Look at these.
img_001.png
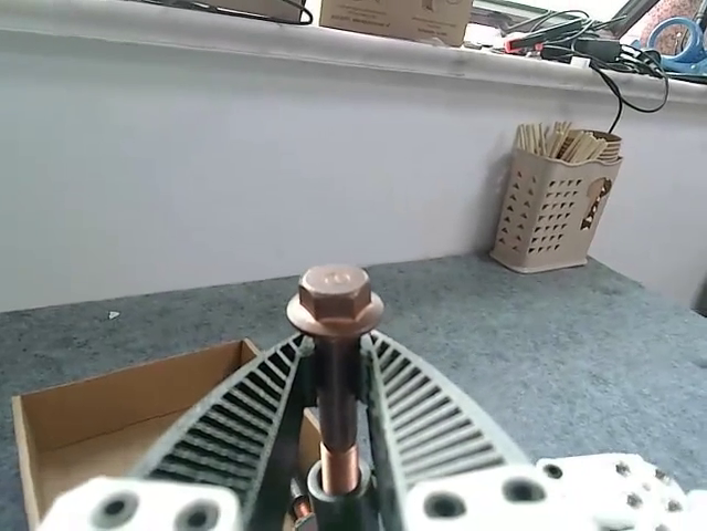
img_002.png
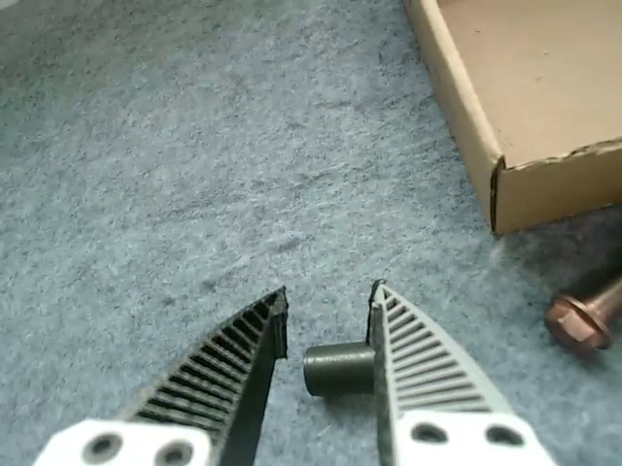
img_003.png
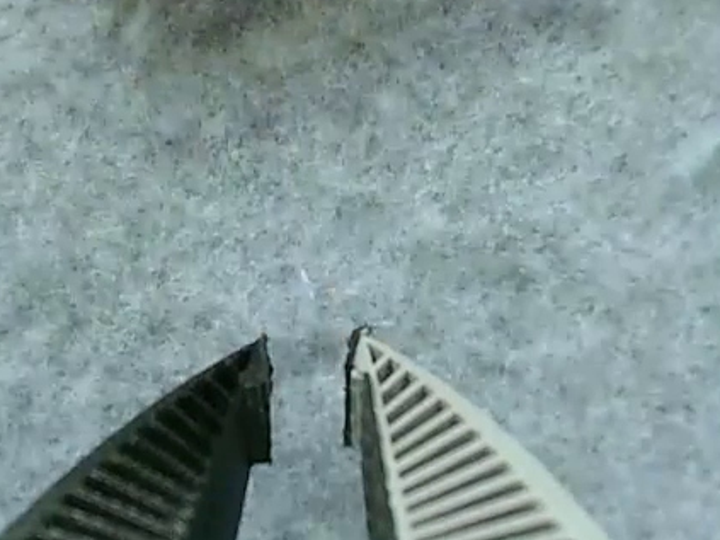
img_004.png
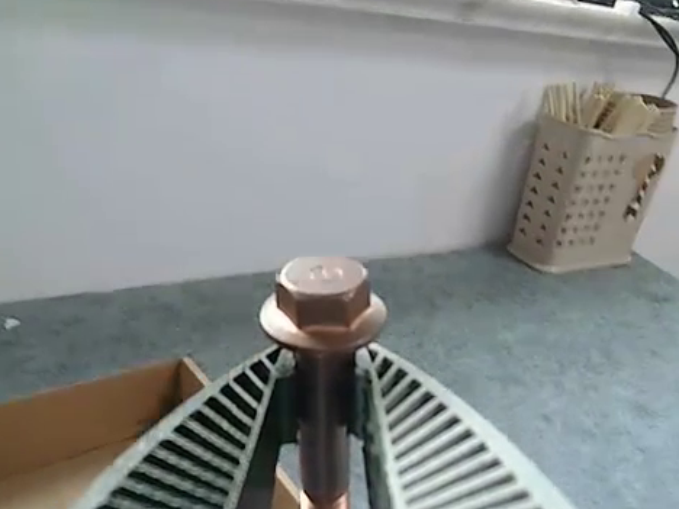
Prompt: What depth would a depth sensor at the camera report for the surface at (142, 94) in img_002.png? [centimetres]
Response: About 28.7 cm.

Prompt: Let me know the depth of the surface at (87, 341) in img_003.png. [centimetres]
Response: About 14.1 cm.

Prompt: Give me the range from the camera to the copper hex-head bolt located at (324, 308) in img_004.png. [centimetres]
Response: About 10.6 cm.

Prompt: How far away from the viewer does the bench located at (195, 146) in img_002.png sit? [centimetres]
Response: About 24.7 cm.

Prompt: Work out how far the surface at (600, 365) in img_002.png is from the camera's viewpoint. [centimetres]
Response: About 13.7 cm.

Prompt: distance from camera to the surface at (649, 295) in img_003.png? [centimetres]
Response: About 13.4 cm.

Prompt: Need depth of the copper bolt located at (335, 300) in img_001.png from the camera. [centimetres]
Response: About 10.6 cm.

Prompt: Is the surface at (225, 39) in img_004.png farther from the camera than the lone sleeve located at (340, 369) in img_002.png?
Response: Yes.

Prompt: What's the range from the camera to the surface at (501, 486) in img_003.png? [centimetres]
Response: About 9.4 cm.

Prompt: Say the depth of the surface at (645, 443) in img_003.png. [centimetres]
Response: About 13.3 cm.

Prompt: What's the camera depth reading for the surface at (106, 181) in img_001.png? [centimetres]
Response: About 43.9 cm.

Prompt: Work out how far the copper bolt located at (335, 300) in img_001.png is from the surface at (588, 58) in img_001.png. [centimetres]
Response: About 63.8 cm.

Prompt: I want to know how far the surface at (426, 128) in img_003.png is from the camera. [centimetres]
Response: About 13.9 cm.

